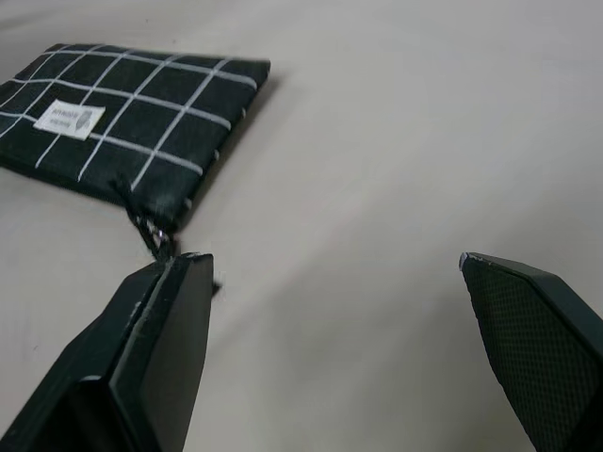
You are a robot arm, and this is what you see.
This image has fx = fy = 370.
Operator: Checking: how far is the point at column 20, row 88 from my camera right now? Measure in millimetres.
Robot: 269 mm.
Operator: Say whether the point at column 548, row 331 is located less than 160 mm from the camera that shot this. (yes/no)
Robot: Yes.
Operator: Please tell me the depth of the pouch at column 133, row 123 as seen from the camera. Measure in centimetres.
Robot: 21.8 cm.
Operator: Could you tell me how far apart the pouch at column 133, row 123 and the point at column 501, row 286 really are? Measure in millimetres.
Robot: 209 mm.
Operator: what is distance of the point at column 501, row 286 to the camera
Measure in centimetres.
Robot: 8.2 cm.
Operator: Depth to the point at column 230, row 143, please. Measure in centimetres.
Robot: 21.8 cm.
